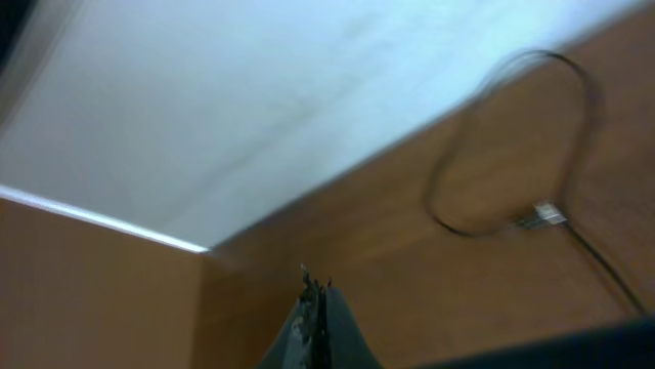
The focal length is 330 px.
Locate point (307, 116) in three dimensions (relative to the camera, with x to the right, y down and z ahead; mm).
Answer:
(-26, -87, 422)

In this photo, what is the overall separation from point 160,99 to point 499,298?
417mm

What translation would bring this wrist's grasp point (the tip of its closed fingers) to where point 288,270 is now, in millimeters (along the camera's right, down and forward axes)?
(-61, 98, 420)

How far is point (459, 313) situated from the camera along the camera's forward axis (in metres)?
0.33

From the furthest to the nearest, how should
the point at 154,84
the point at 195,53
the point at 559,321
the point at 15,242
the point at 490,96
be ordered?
the point at 15,242, the point at 490,96, the point at 154,84, the point at 195,53, the point at 559,321

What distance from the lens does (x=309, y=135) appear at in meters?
0.45

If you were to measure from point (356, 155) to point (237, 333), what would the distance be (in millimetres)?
339

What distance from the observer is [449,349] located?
1.048 feet

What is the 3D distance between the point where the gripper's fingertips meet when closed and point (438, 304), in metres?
0.29

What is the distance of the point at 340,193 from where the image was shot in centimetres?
51.3

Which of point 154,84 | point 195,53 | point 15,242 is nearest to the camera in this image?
point 195,53

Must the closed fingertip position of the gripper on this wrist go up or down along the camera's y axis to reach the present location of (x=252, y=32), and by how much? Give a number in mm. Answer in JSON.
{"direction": "up", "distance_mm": 186}

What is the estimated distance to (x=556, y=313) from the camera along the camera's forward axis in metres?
0.28

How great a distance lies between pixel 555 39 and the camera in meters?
0.36

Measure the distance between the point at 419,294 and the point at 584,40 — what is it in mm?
334

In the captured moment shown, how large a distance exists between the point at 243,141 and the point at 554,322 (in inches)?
15.33

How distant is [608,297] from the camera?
0.855 feet

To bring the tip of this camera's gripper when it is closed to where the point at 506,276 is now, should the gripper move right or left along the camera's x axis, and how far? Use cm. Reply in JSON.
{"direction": "right", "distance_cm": 17.0}

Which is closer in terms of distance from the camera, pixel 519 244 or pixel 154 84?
pixel 519 244

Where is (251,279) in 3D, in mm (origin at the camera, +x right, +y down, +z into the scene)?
(-131, 160, 564)

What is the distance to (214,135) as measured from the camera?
17.08 inches

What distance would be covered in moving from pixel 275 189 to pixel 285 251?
102 mm

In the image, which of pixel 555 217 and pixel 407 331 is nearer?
pixel 555 217

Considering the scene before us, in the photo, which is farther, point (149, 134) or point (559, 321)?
point (149, 134)

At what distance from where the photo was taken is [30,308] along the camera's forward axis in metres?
0.43

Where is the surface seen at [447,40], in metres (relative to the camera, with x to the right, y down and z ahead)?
(0.128, -0.155, 0.353)

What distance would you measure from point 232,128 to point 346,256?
0.23 meters
